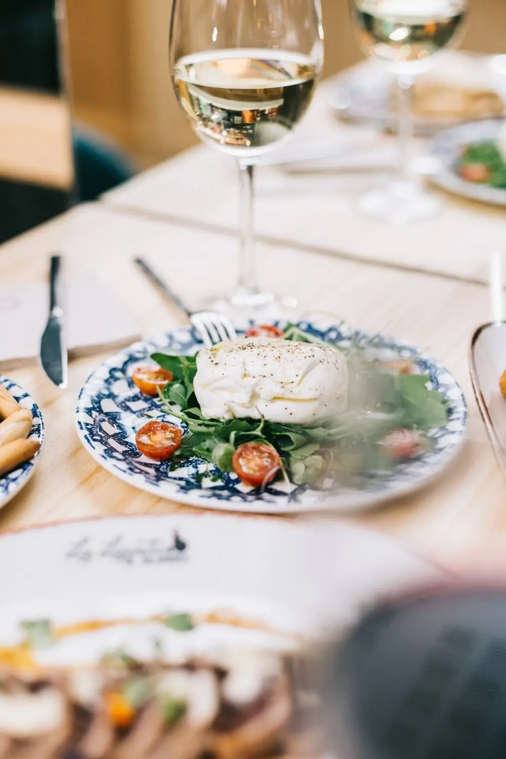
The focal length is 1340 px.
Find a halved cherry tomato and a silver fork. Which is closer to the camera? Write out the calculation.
Halved cherry tomato: pixel (256, 464), depth ~ 74.3 cm
Silver fork: pixel (197, 319), depth ~ 93.8 cm
Depths: 74.3 < 93.8
Answer: halved cherry tomato
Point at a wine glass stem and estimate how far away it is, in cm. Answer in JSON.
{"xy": [247, 229], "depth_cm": 100.1}
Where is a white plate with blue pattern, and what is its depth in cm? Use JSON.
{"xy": [221, 489], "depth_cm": 74.4}
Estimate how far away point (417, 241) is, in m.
1.165
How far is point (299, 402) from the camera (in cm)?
77.1
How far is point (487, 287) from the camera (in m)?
1.060
